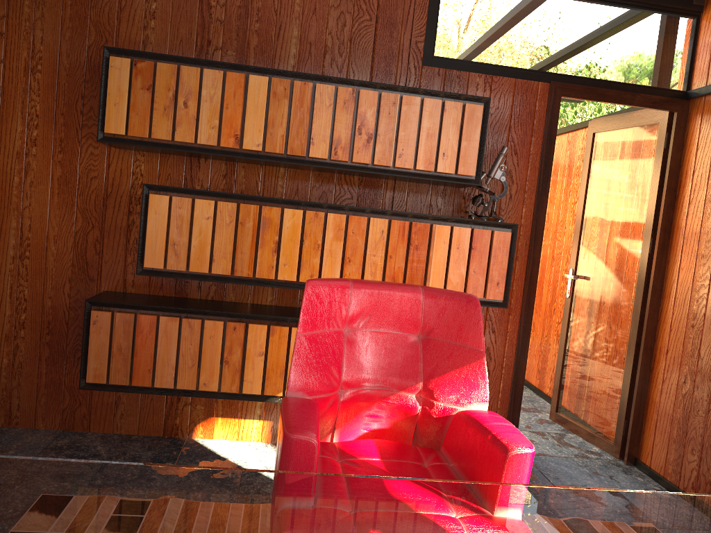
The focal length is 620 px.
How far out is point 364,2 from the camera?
2.92 m

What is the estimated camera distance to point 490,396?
10.4ft

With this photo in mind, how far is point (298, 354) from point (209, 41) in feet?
5.81

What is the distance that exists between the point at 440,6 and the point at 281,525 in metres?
2.64

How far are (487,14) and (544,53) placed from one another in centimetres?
34

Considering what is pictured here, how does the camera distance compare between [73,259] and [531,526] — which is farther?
[73,259]

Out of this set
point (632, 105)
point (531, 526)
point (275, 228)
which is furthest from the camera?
point (632, 105)

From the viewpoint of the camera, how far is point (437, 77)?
2987mm

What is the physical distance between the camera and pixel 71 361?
2914mm

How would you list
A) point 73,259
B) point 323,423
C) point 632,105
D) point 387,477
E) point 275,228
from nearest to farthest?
point 387,477 → point 323,423 → point 275,228 → point 73,259 → point 632,105

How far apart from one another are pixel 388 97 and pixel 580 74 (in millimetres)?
1103

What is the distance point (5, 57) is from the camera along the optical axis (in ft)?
9.06

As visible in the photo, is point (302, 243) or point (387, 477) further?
point (302, 243)

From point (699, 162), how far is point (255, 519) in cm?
287

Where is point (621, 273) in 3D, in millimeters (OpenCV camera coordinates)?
(1494, 41, 3455)

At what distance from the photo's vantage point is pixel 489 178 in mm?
2854

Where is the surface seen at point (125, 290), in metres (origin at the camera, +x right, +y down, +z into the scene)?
(-1.09, 0.11, 2.91)

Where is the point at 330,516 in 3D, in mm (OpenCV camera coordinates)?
(-44, 435, 1069)

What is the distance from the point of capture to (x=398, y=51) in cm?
296

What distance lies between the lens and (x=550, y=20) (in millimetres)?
3048

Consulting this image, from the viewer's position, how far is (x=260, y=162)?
278 centimetres

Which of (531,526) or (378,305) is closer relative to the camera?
(531,526)

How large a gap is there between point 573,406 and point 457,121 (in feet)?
6.67
